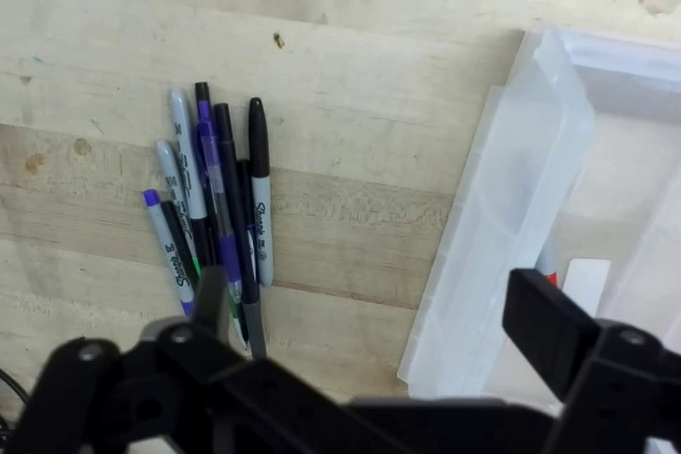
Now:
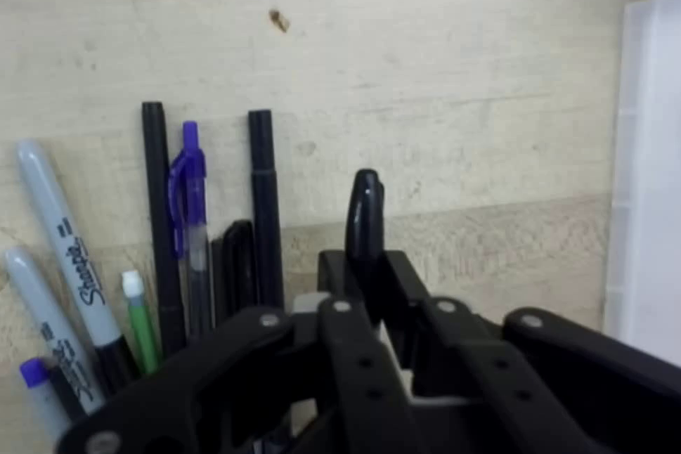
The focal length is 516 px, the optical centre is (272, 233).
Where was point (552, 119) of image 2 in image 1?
[430, 142]
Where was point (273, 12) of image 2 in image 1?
[276, 34]
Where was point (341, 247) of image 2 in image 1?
[285, 183]
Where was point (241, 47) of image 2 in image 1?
[252, 51]
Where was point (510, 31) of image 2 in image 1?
[417, 83]
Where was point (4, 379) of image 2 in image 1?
[77, 205]
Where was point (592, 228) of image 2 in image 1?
[438, 213]
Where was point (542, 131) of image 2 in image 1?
[422, 148]
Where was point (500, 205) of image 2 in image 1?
[386, 184]
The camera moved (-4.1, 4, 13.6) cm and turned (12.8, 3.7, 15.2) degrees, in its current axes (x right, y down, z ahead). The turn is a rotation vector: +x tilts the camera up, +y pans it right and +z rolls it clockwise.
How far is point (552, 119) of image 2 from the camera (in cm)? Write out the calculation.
Match in image 1: (430, 142)
Lens distortion: small
With the camera's turn undone = (430, 142) rotated by (-12.8, -3.7, -15.2) degrees = (378, 225)
Shift in x = 378 - 552 = -174 px
Pixels from centre = 378 - 272 = 106 px
Depth = (focal length * move right - pixels from centre * move ahead) / shift = (516 * (-4.1) - 106 * 13.6) / (-174) = (-2115.6 - 1441.6) / (-174) = -3557.2 / (-174) = 20.4 cm
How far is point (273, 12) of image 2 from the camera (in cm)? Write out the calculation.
Match in image 1: (276, 34)
Lens distortion: small
With the camera's turn undone = (276, 34) rotated by (-12.8, -3.7, -15.2) degrees = (209, 166)
Shift in y = 166 - 12 = 154 px
Pixels from centre = 166 - 233 = -67 px
Depth = (focal length * move down - pixels from centre * move ahead) / shift = (516 * 4 - (-67) * 13.6) / 154 = (2064 - (-911.2)) / 154 = 2975.2 / 154 = 19.3 cm
